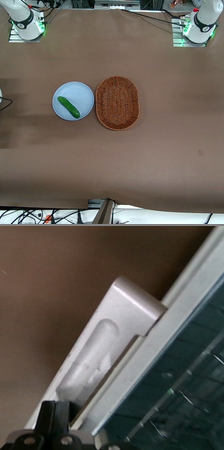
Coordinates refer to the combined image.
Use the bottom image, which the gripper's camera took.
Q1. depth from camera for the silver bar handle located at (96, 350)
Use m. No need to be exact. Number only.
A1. 0.15

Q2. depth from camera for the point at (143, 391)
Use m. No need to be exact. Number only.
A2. 0.33

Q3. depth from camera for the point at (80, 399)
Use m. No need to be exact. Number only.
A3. 0.16

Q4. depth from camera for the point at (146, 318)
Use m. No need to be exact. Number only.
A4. 0.13

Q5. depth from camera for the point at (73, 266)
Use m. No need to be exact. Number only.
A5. 0.26

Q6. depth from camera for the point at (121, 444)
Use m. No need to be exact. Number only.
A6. 0.11

